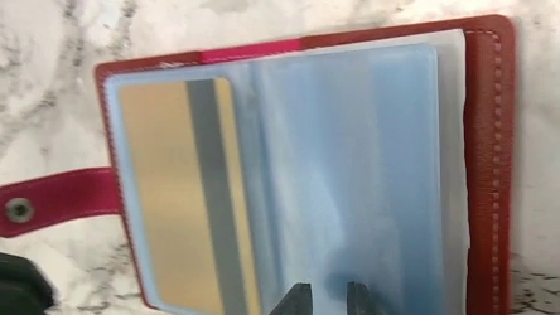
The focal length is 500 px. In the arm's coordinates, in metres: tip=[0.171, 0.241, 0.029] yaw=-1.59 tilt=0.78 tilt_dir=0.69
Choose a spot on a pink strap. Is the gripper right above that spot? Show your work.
Pink strap: pixel (22, 208)
Where the gripper would land: (340, 288)
Gap right in the picture: about -0.124 m
Gap up in the picture: about 0.017 m
Picture right, in the arm's axes = (cos(yaw), sin(yaw)) = (cos(-1.59), sin(-1.59)) = (-0.019, -1.000)
Picture up, in the arm's axes = (-sin(yaw), cos(yaw)) = (1.000, -0.019)
Move = gap right * picture right + gap up * picture up = -0.124 * (-0.019, -1.000) + 0.017 * (1.000, -0.019) = (0.019, 0.124) m
New position = tip + move = (0.171, 0.241) + (0.019, 0.124) = (0.190, 0.365) m
Distance to move = sqrt(0.019^2 + 0.124^2) = 0.125 m
Lined up (within 0.02 m)? 0.125 >= 0.02, so no
